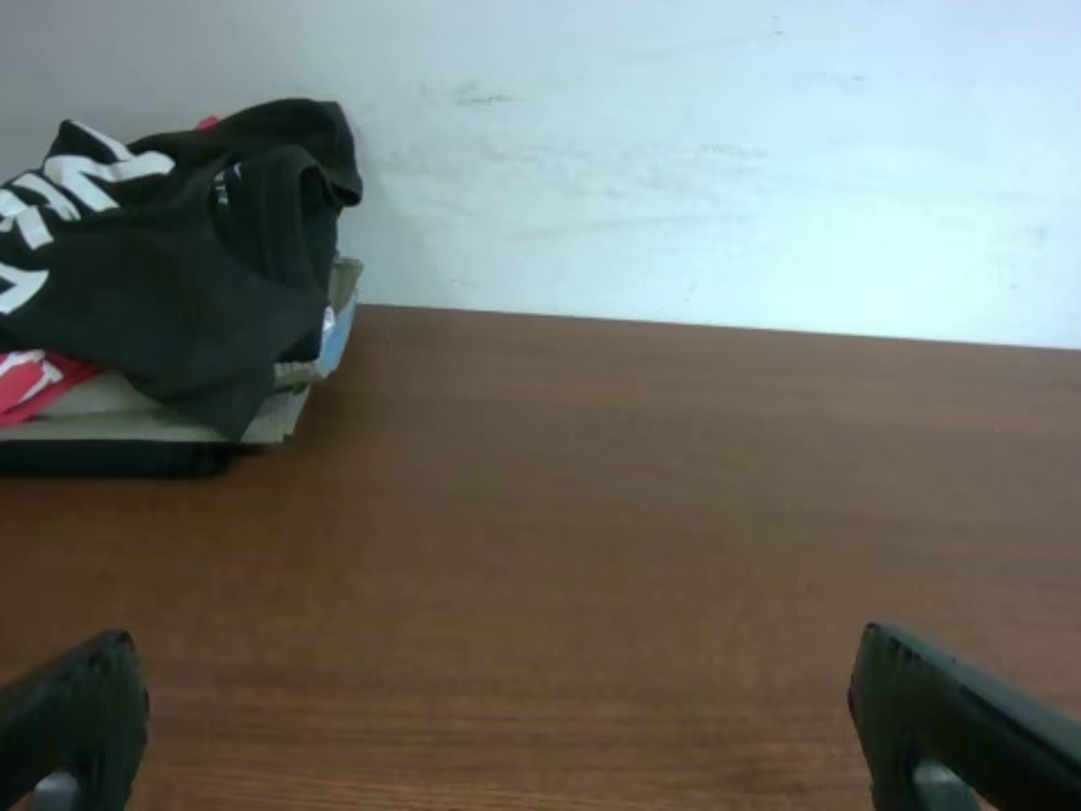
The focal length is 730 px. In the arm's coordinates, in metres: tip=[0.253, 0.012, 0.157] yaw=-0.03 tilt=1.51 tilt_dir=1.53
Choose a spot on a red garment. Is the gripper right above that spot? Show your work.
Red garment: at (3, 386)
Going straight down, the gripper lands: below the image
Offset right in the image ≈ -0.256 m
Offset up in the image ≈ 0.267 m
Image right, in the arm's axes = (cos(yaw), sin(yaw)) = (cos(-0.03), sin(-0.03)) = (1.000, -0.030)
Image up, in the arm's axes = (-sin(yaw), cos(yaw)) = (0.030, 1.000)
Move = offset right × image right + offset up × image up = -0.256 × (1.000, -0.030) + 0.267 × (0.030, 1.000) = (-0.248, 0.275) m
Target = tip + move = (0.253, 0.012) + (-0.248, 0.275) = (0.005, 0.287) m
Distance to move = √((-0.248)² + 0.275²) = 0.370 m
Lined up (within 0.02 m)? 0.370 ≥ 0.02, so no
